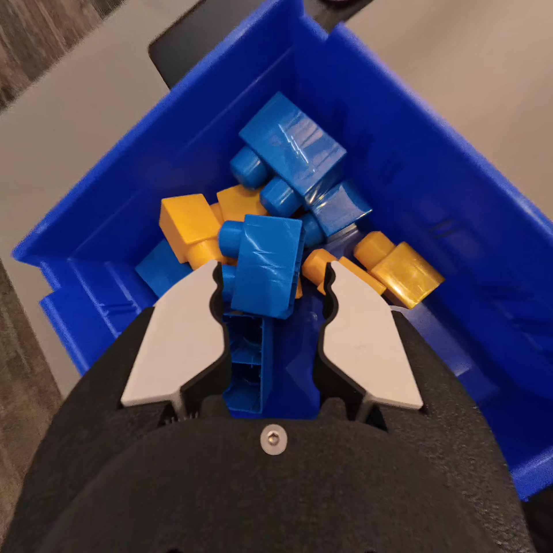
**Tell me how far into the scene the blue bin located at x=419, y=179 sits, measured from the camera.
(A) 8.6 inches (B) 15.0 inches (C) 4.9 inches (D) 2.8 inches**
C

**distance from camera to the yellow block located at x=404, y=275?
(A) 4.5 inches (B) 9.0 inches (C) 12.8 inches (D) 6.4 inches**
D

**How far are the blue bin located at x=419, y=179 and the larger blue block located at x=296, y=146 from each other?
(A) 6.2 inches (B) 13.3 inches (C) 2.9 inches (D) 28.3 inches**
C

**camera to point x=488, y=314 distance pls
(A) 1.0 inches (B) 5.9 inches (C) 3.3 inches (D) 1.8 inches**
B

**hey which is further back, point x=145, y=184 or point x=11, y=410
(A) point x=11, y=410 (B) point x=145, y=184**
A

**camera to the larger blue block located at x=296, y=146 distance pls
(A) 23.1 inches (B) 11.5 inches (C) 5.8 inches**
C

